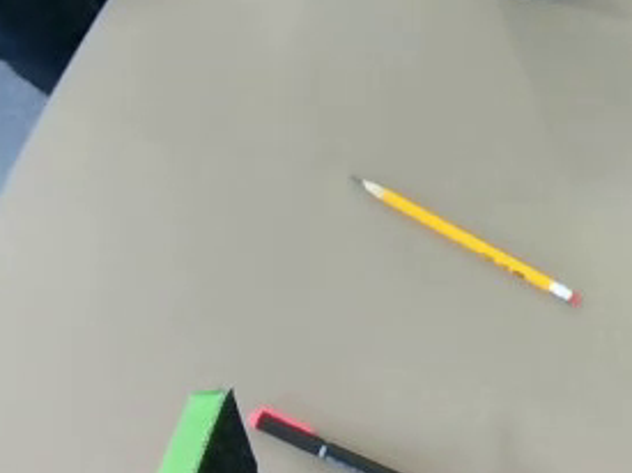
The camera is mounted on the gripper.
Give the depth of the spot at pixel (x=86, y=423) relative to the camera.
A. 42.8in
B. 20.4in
B. 20.4in
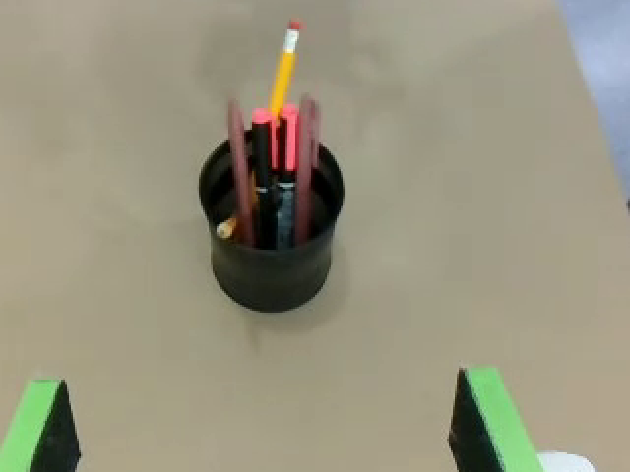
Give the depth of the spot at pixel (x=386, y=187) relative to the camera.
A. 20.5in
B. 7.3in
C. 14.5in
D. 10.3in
A. 20.5in
